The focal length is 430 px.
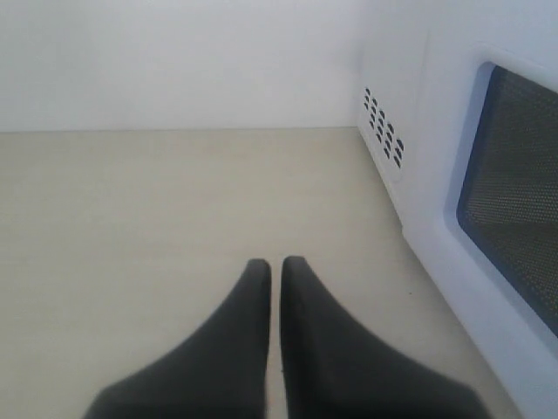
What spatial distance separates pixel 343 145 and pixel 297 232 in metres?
0.218

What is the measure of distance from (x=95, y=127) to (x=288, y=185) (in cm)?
32.4

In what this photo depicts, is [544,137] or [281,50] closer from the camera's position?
[544,137]

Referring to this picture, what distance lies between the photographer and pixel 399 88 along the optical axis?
1.451 ft

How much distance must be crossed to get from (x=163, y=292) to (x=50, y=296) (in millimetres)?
95

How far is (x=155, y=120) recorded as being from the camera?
0.643 meters

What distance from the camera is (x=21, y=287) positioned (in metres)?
0.378

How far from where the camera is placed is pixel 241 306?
87 millimetres

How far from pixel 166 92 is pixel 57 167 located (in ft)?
0.580

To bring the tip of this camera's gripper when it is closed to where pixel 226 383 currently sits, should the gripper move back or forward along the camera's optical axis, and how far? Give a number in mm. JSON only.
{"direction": "back", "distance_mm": 62}

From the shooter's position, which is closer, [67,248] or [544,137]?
[544,137]

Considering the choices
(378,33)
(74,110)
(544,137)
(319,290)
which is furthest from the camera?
(74,110)

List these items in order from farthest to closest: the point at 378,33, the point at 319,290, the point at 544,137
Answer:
the point at 378,33 > the point at 544,137 > the point at 319,290

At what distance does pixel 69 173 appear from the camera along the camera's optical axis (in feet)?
1.795

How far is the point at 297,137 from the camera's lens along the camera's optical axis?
0.640 meters

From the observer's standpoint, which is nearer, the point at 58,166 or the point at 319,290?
the point at 319,290

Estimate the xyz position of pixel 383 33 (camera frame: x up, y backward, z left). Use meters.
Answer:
(0.179, -0.495, -0.121)

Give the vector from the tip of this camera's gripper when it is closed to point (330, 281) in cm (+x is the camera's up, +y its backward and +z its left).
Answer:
(-5.0, -26.4, -4.5)

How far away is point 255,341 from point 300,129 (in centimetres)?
60.3

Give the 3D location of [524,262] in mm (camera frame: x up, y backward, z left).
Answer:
(-46, -274, -156)

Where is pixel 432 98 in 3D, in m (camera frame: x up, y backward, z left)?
(0.076, -0.357, -0.128)

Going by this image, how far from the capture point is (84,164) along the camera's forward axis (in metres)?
0.567

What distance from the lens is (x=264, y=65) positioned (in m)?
0.601

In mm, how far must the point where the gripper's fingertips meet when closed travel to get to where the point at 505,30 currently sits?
224

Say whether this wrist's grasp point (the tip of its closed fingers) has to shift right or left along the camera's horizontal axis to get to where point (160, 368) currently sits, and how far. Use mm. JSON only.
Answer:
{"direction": "left", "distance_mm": 19}

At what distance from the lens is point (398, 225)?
0.457m

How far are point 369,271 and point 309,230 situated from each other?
0.265 ft
